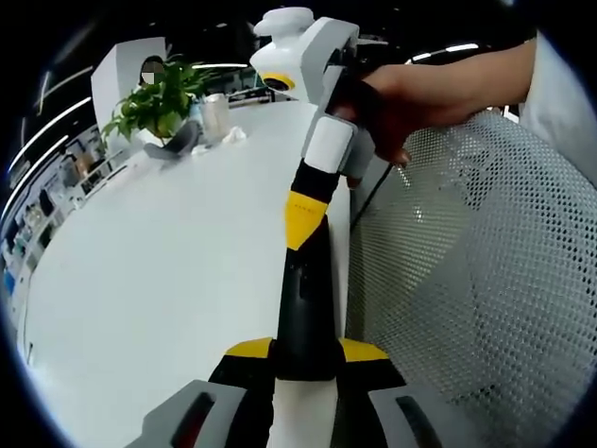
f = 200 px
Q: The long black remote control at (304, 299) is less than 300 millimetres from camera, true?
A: yes
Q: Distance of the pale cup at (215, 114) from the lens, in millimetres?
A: approx. 446 millimetres
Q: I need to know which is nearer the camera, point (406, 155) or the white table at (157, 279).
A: point (406, 155)
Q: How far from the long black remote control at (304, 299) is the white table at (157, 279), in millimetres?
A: approx. 157 millimetres
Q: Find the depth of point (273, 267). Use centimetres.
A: approx. 16.8 centimetres
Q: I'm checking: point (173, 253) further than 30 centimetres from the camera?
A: no
